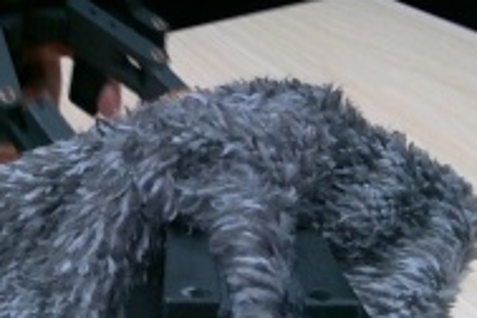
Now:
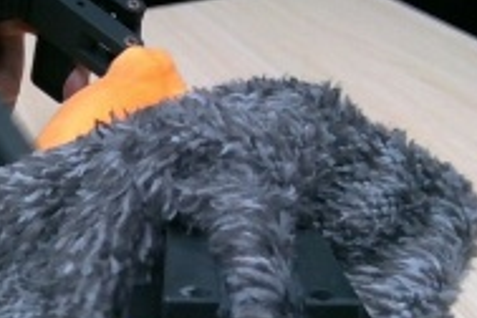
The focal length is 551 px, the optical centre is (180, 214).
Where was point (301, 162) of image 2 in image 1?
moved
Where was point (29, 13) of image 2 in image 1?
[67, 36]
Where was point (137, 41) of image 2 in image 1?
[162, 54]
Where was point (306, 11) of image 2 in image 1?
[325, 24]
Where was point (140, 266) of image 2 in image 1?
moved
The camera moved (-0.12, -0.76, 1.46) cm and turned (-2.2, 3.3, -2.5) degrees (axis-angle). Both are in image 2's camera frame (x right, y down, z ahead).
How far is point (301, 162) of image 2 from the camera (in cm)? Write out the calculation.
In image 1: it moved, so can't triangulate
Depth by eye: about 8.9 cm
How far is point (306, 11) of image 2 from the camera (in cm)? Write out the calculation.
In image 1: (325, 24)
Lens distortion: small
Corrected for the turn = (325, 24) rotated by (2.2, -3.3, 2.5) degrees = (302, 9)
Disparity in x = 302 - 306 = -4 px, too small to triangulate
Depth by eye: about 58.9 cm
